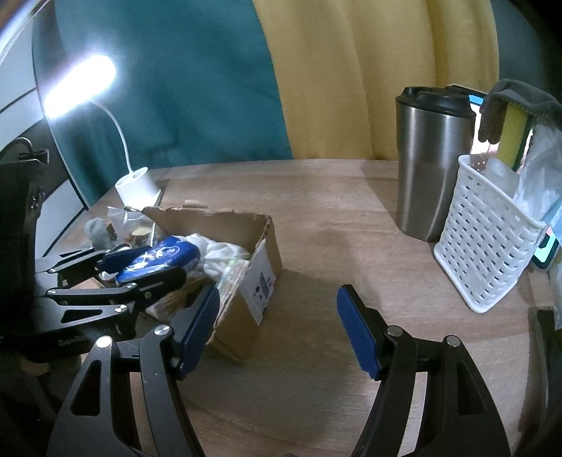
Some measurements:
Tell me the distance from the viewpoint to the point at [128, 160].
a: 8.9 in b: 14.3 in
b: 14.3 in
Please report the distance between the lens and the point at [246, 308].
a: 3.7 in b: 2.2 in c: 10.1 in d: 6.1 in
d: 6.1 in
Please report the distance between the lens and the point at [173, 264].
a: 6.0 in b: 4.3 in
a: 6.0 in
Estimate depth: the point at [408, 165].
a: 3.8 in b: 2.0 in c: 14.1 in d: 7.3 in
d: 7.3 in
